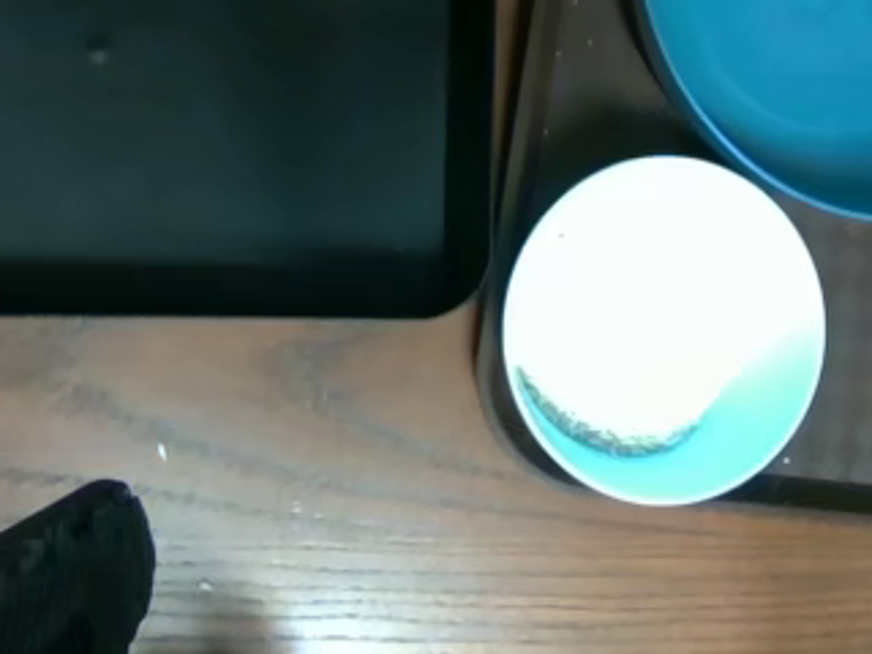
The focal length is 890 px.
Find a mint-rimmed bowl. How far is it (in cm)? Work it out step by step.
Pixel: (666, 328)
Edges: (663, 156), (663, 505)
Size in the image = 505 - 156 = 349 px
True size: about 12.4 cm
Depth = focal length * true size / size in the image = 890 * 12.4 / 349 = 31.6 cm
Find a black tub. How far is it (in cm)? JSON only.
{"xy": [64, 50], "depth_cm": 30.5}
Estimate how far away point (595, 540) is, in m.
0.341
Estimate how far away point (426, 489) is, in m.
0.326
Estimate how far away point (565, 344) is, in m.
0.332
